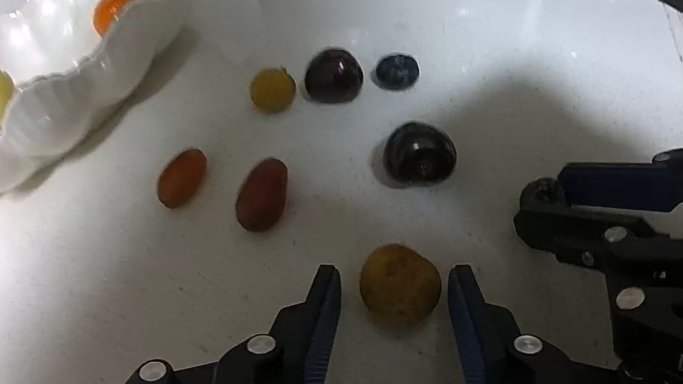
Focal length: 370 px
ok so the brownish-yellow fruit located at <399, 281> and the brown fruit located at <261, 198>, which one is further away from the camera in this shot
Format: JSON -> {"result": "brown fruit"}
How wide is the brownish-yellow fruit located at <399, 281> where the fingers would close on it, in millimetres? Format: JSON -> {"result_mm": 26}
